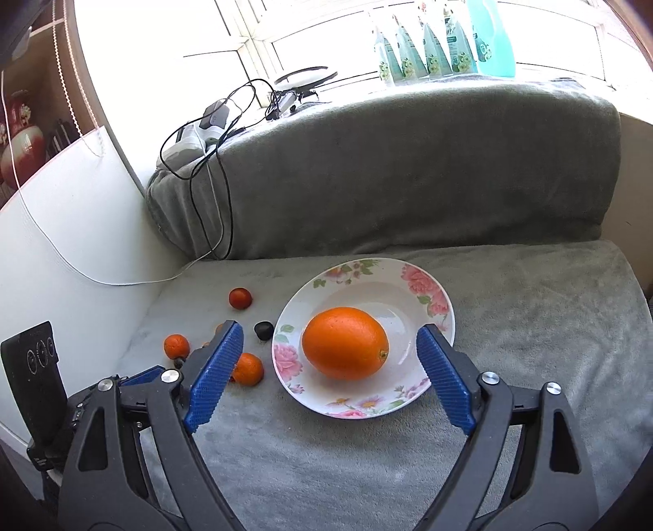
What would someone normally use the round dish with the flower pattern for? Serving or holding food
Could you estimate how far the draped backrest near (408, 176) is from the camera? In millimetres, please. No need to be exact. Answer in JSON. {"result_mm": 276}
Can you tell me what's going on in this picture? A two-fingered gripper with blue pads reaches toward a flowered plate holding an orange, with several small round fruits beside it on a grey cloth-covered seat near a window.
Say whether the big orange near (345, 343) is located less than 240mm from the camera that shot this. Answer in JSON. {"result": true}
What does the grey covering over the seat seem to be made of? It looks like a soft, plush fabric.
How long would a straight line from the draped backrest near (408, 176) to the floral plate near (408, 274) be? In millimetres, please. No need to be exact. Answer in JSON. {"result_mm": 115}
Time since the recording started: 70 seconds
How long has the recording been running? It has been running for 70 seconds.
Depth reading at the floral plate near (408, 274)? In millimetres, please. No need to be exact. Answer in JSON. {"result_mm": 260}
